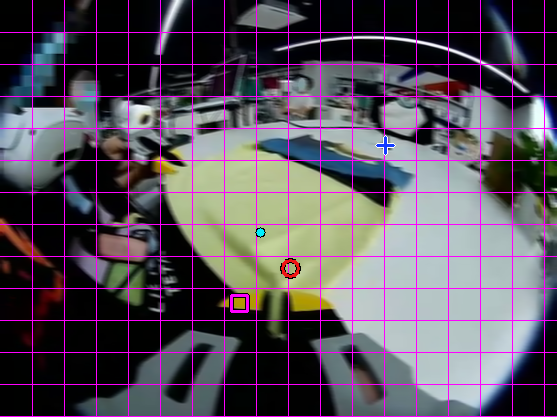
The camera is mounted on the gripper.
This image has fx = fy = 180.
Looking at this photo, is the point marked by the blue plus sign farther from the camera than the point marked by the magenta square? yes
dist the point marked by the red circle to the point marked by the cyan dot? 5.1 cm
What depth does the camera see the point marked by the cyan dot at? 17.7 cm
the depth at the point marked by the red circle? 14.2 cm
